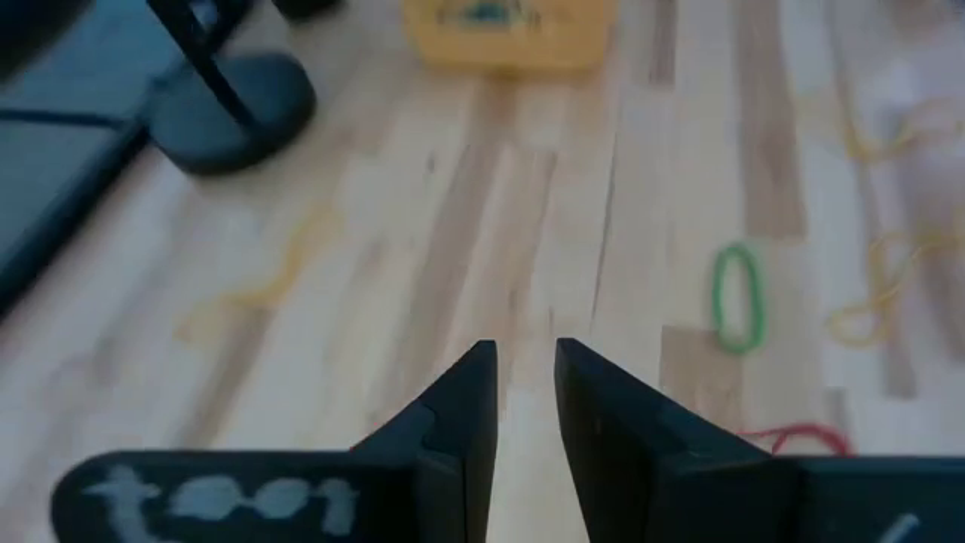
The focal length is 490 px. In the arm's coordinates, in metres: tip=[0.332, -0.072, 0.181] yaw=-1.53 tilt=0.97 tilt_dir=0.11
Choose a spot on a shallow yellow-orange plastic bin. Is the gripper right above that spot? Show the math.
Shallow yellow-orange plastic bin: pixel (504, 35)
Going straight down, the gripper lands at: (540, 511)
Gap right in the image ≈ -0.007 m
Gap up in the image ≈ 0.355 m
Image right, in the arm's axes = (cos(yaw), sin(yaw)) = (cos(-1.53), sin(-1.53)) = (0.041, -0.999)
Image up, in the arm's axes = (-sin(yaw), cos(yaw)) = (0.999, 0.041)
Move = gap right × image right + gap up × image up = -0.007 × (0.041, -0.999) + 0.355 × (0.999, 0.041) = (0.354, 0.022) m
Target = tip + move = (0.332, -0.072) + (0.354, 0.022) = (0.686, -0.050) m
Distance to move = √(0.354² + 0.022²) = 0.355 m
Lined up (within 0.02 m)? 0.355 ≥ 0.02, so no
